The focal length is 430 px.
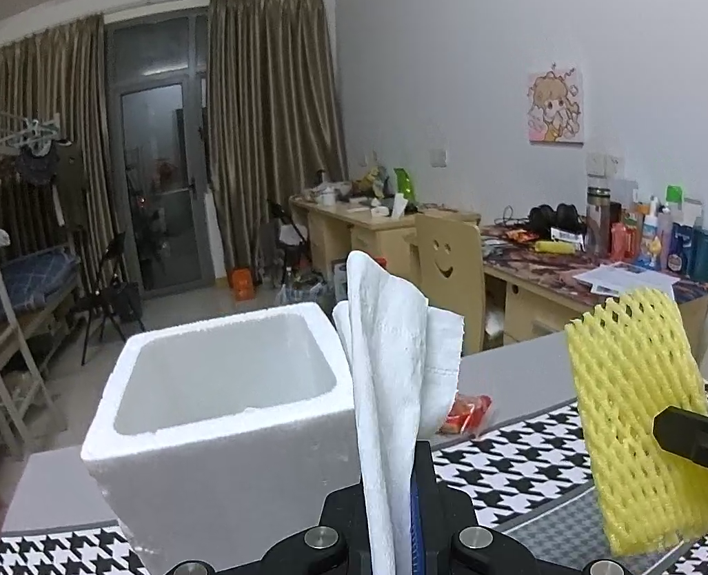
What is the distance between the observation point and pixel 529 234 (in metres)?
1.36

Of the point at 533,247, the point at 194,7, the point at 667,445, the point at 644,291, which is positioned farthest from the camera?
the point at 194,7

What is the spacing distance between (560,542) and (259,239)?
3322 millimetres

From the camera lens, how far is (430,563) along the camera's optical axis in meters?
0.07

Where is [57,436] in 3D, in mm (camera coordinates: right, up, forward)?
(-1512, -672, 1652)

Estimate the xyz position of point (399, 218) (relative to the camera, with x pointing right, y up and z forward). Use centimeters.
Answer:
(20.7, 32.4, 195.3)

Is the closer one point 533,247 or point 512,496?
point 512,496

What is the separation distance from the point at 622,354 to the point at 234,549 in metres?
0.24

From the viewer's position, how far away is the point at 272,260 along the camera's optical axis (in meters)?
3.42

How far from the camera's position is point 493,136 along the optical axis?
1828mm

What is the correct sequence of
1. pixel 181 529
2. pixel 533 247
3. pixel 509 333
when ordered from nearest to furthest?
pixel 181 529 → pixel 509 333 → pixel 533 247

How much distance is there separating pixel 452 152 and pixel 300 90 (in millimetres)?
1995

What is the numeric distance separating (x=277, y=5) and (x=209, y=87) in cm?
98.3

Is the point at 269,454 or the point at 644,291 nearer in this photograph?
the point at 644,291

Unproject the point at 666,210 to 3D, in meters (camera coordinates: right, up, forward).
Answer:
(0.917, 0.265, 1.005)

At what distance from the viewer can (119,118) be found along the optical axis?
319.1cm

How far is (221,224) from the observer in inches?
141.92

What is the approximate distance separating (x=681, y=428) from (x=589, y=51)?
158.8 cm

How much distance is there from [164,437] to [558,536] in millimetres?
305

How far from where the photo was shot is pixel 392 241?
1.89 meters

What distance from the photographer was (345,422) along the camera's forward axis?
0.22 meters

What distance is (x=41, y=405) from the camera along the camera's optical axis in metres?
1.93

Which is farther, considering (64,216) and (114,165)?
(114,165)
